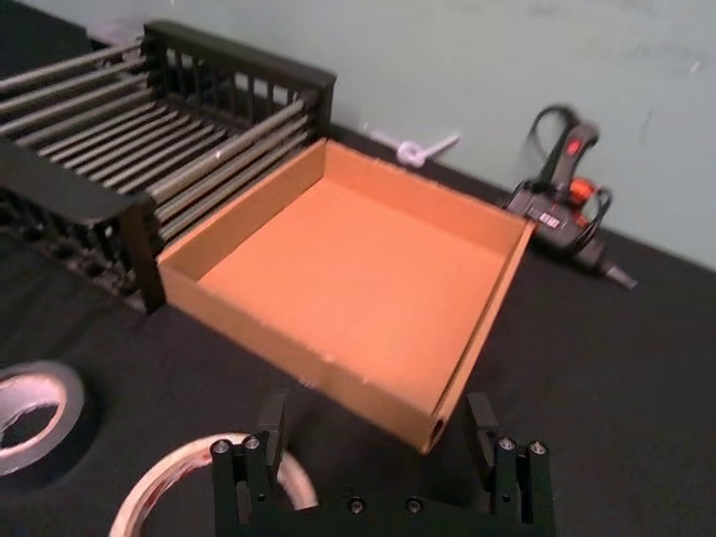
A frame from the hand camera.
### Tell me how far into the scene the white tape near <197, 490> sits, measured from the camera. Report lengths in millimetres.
220 mm

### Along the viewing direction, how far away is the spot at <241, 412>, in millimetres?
252 mm

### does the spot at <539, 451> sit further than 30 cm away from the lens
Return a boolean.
false

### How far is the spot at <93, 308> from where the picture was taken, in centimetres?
29 cm

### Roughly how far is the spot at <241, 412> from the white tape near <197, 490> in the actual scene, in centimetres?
5 cm

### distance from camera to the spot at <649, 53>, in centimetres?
33 cm

